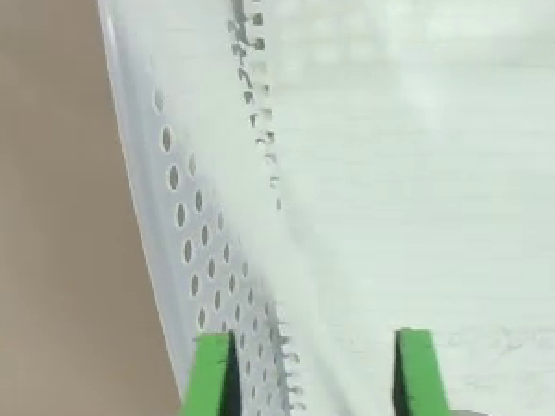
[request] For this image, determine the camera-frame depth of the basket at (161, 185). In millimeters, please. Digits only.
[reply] 190
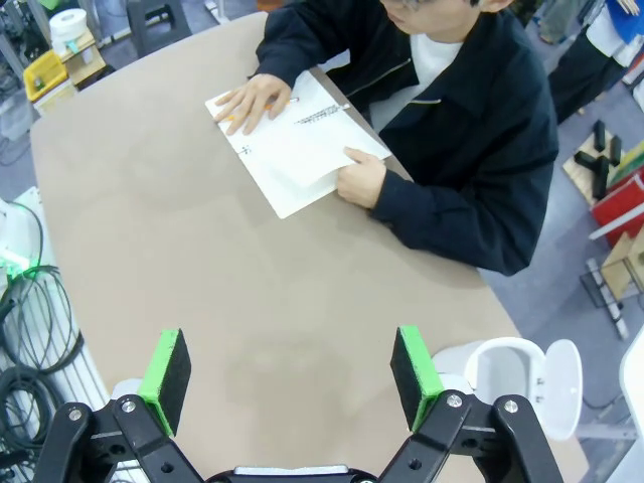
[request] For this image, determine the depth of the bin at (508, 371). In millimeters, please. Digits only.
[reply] 442
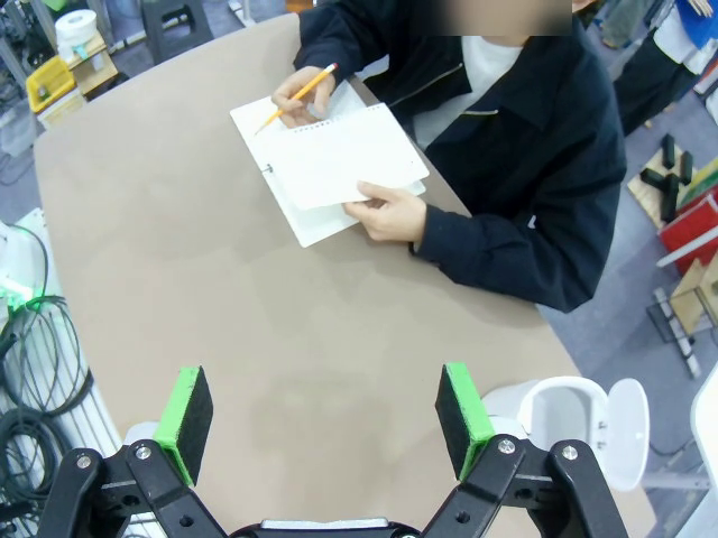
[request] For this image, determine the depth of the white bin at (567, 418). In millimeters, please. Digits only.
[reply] 442
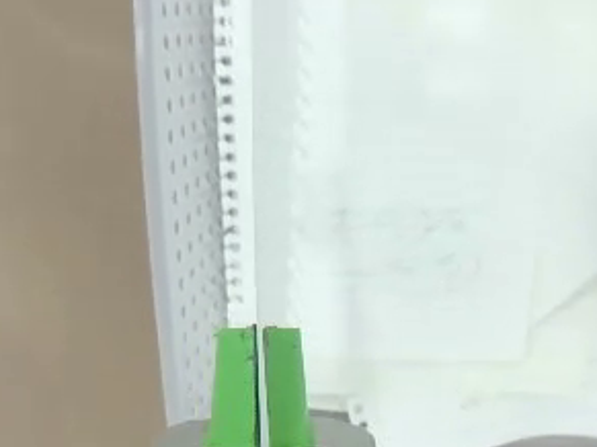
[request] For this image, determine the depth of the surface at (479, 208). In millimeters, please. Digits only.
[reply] 312
